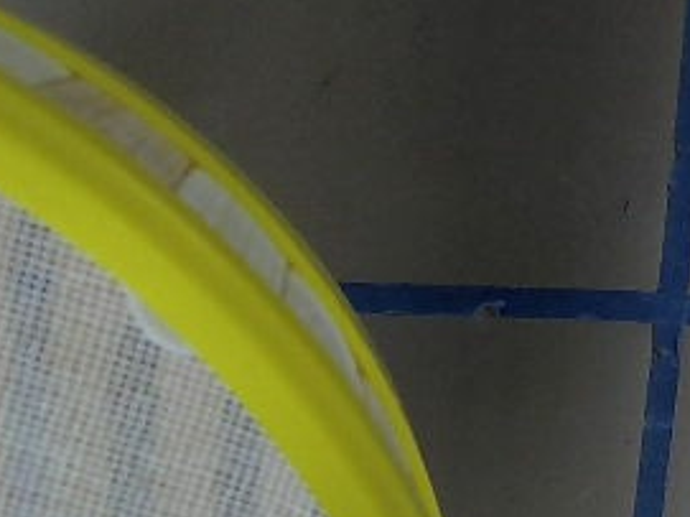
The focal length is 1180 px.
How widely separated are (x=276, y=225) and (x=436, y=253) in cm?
23.1

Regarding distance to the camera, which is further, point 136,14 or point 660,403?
point 660,403

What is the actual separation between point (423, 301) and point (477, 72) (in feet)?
0.236

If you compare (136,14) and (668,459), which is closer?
(136,14)

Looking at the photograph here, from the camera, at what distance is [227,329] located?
0.111 m

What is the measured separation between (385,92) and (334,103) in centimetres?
1.6

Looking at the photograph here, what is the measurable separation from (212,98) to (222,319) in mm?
260

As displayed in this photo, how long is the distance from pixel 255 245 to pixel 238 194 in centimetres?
1.4

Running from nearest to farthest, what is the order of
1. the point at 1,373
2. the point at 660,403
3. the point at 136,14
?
the point at 1,373 < the point at 136,14 < the point at 660,403

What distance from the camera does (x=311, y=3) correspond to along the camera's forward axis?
36.1 cm

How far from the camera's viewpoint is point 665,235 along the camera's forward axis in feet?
1.230

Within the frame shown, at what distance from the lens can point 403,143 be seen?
0.368m

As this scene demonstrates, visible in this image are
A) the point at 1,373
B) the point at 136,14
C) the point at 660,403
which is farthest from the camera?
the point at 660,403

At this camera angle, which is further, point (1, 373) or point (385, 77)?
point (385, 77)

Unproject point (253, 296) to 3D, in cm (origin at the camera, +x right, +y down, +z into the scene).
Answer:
(-0.9, 0.4, 11.3)

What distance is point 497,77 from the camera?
36.6 cm

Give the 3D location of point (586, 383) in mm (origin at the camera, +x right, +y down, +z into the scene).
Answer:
(79, 40, 381)

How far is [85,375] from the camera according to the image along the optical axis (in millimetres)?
169

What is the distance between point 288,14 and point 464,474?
0.155 metres

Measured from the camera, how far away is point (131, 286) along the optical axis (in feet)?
0.365

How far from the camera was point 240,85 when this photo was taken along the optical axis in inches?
14.33

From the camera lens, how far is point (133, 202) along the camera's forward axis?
0.364ft

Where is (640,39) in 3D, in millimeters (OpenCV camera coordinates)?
(89, -66, 365)
